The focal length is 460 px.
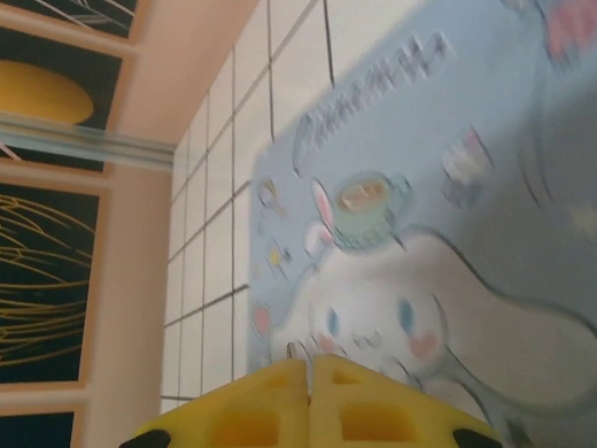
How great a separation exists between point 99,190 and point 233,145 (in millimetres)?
409

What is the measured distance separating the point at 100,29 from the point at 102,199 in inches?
12.63

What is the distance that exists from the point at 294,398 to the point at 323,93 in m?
0.279

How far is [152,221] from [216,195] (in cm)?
33.1

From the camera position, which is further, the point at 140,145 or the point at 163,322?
the point at 140,145

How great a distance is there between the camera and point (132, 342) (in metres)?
0.740

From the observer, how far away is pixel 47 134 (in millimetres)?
758

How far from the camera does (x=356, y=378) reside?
0.080m

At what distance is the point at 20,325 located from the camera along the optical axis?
0.682 meters

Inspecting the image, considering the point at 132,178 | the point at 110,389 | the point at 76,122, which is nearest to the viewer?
the point at 110,389

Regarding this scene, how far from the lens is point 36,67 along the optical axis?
62.6 cm

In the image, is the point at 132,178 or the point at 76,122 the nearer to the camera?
the point at 76,122

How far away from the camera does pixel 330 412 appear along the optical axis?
6.8 cm

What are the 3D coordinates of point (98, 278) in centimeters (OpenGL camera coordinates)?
(-33.1, -9.0, -74.8)

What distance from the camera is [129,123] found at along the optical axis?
0.769 meters

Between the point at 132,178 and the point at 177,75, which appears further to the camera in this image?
the point at 132,178

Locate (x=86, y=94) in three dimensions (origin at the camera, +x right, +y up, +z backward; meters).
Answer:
(-0.326, 0.199, -0.690)

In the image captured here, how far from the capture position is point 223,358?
45.0 centimetres

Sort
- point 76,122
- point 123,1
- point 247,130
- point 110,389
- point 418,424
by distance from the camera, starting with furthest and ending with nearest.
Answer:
point 76,122, point 110,389, point 123,1, point 247,130, point 418,424

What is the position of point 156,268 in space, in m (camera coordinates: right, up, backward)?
(-0.248, -0.077, -0.793)

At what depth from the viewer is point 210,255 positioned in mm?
525

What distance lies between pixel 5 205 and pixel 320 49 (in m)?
0.628

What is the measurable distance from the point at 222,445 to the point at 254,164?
362 millimetres
